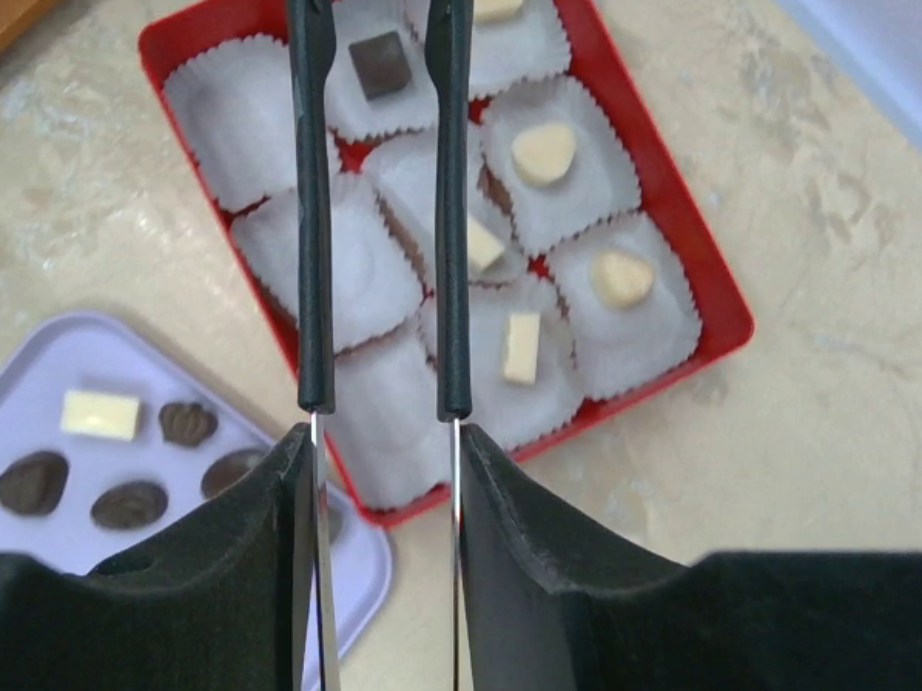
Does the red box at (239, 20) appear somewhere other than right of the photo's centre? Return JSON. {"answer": "yes"}
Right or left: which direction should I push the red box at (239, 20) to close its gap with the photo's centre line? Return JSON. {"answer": "right"}
